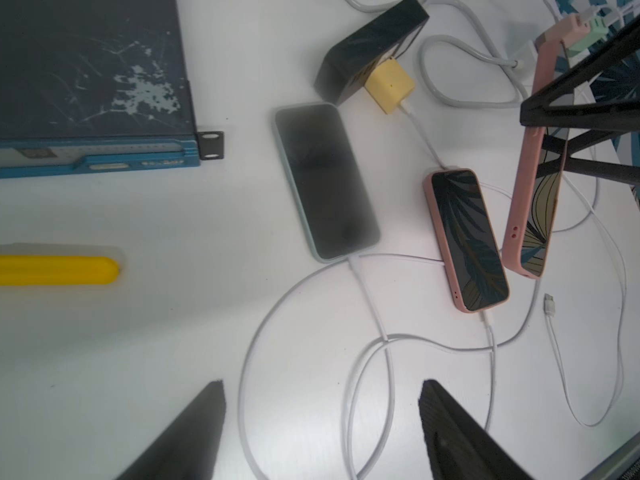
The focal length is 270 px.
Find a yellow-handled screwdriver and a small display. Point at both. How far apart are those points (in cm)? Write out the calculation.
Yellow-handled screwdriver: pixel (99, 271), depth ≈ 18.4 cm
Small display: pixel (331, 195), depth ≈ 25.9 cm
Offset across the image ≈ 17.2 cm
Depth offset = 25.9 - 18.4 = 7.5 cm
Straight-line distance = sqrt(offset across the image^2 + depth offset^2) = sqrt(17.2^2 + 7.5^2) = 18.8 cm
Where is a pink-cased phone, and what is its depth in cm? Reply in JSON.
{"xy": [550, 49], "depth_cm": 17.6}
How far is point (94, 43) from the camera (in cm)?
18.3
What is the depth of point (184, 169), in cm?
23.1
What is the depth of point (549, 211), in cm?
20.2
